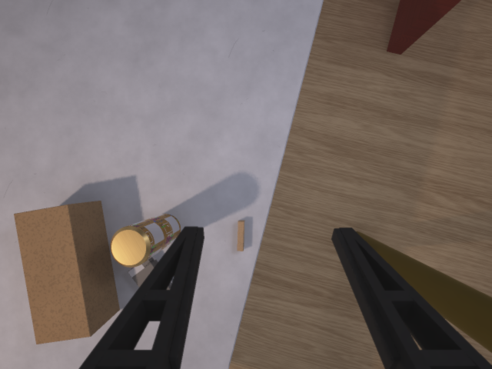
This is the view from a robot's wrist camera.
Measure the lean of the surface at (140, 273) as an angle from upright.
approximately 90°
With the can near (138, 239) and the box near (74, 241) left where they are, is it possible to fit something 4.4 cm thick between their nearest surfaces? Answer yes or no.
yes
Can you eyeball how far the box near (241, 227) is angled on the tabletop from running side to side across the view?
approximately 88°
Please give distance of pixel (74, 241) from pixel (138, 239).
approximately 13.6 cm
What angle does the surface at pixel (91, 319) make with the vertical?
approximately 1°
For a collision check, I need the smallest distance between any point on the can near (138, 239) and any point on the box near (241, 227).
approximately 10.1 cm
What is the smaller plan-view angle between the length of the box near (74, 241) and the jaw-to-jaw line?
approximately 80°
